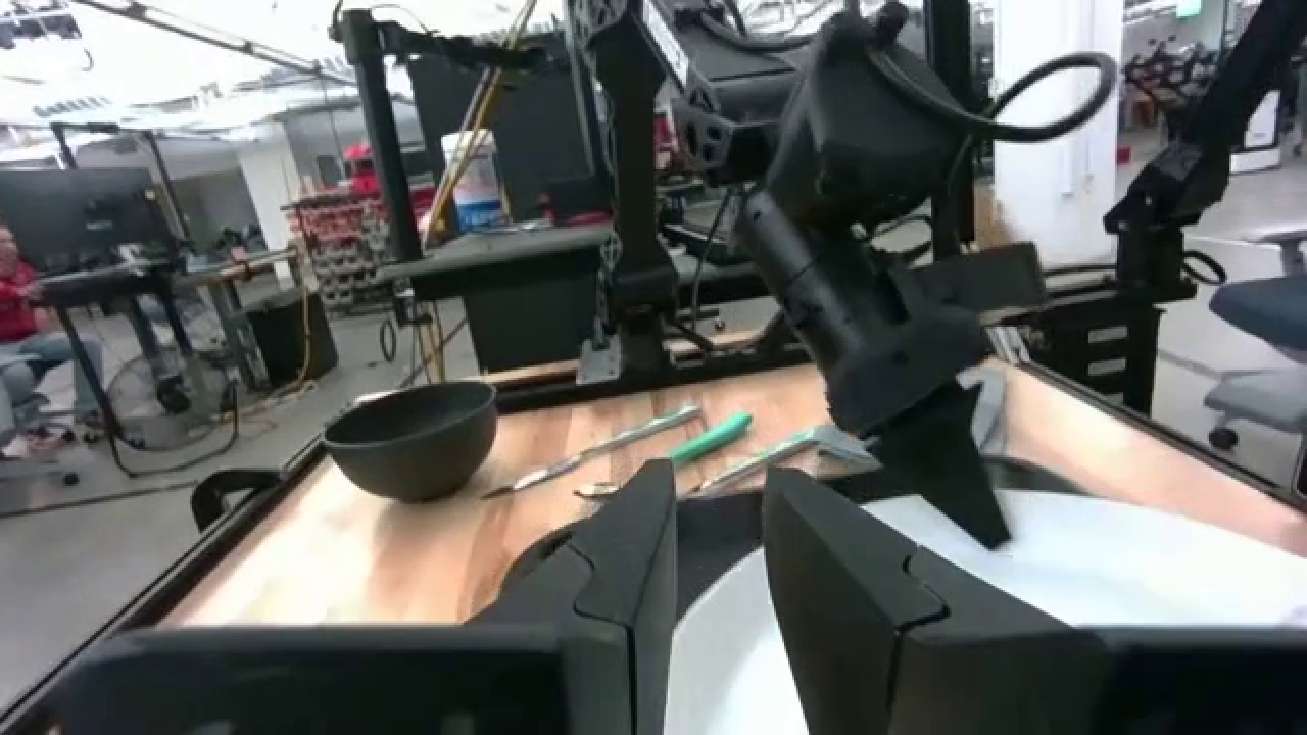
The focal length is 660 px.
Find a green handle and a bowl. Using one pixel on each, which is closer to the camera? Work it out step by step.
Green handle: pixel (732, 427), depth: about 60.5 cm
Bowl: pixel (411, 442), depth: about 54.0 cm
Compare the depths: 54.0 < 60.5
Closer to the camera: bowl
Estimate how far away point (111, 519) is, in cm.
284.4
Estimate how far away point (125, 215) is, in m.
3.77
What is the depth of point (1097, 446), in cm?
49.2
